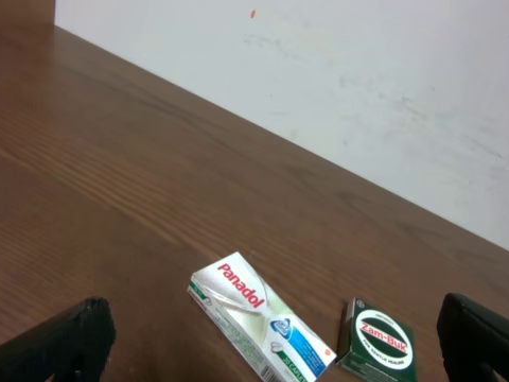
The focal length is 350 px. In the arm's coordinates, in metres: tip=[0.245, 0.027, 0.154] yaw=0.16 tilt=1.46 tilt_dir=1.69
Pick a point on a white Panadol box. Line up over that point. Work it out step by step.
White Panadol box: at (287, 354)
Where the gripper would land: below the image
Offset right in the image ≈ 0.073 m
Offset up in the image ≈ 0.080 m
Image right, in the arm's axes = (cos(yaw), sin(yaw)) = (cos(0.16), sin(0.16)) = (0.987, 0.159)
Image up, in the arm's axes = (-sin(yaw), cos(yaw)) = (-0.159, 0.987)
Move = offset right × image right + offset up × image up = 0.073 × (0.987, 0.159) + 0.080 × (-0.159, 0.987) = (0.059, 0.091) m
Target = tip + move = (0.245, 0.027) + (0.059, 0.091) = (0.304, 0.118) m
Length of the move = √(0.059² + 0.091²) = 0.108 m
Already lined up (within 0.02 m)? 0.108 ≥ 0.02, so no
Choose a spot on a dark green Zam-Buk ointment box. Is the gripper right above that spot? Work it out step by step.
Dark green Zam-Buk ointment box: at (376, 356)
Where the gripper would land: below the image
Offset right in the image ≈ 0.156 m
Offset up in the image ≈ 0.100 m
Image right, in the arm's axes = (cos(yaw), sin(yaw)) = (cos(0.16), sin(0.16)) = (0.987, 0.159)
Image up, in the arm's axes = (-sin(yaw), cos(yaw)) = (-0.159, 0.987)
Move = offset right × image right + offset up × image up = 0.156 × (0.987, 0.159) + 0.100 × (-0.159, 0.987) = (0.138, 0.124) m
Target = tip + move = (0.245, 0.027) + (0.138, 0.124) = (0.383, 0.151) m
Length of the move = √(0.138² + 0.124²) = 0.186 m
Lined up (within 0.02 m)? 0.186 ≥ 0.02, so no
